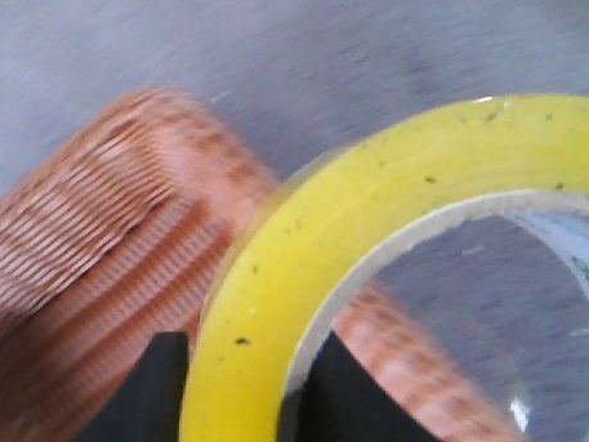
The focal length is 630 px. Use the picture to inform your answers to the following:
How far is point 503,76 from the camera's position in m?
0.360

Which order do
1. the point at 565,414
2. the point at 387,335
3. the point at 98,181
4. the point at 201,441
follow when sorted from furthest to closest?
the point at 98,181, the point at 565,414, the point at 387,335, the point at 201,441

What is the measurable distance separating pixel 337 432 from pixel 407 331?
0.199 meters

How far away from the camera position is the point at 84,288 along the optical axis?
0.369 m

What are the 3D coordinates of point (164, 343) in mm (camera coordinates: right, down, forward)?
(-21, 20, 103)

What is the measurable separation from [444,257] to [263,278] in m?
0.265

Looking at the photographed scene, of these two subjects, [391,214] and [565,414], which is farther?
[565,414]

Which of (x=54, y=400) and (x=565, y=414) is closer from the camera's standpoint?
(x=565, y=414)

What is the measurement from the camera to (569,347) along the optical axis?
319 millimetres

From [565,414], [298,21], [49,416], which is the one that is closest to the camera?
[565,414]

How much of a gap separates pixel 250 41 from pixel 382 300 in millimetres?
203

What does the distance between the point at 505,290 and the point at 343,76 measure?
0.503ft

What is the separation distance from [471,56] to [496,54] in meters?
0.014

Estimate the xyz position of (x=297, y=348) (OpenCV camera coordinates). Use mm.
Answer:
(0, 18, 91)

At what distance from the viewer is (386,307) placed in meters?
0.278

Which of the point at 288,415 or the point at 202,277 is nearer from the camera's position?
the point at 288,415

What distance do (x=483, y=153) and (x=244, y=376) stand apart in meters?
0.047

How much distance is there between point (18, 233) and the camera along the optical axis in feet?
1.088

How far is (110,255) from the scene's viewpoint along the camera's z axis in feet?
1.213

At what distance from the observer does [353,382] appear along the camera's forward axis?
8.9 centimetres

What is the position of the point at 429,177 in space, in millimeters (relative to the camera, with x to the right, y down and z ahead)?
(19, -6, 91)

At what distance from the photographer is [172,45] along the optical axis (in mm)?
414

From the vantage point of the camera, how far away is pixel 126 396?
8.5 cm
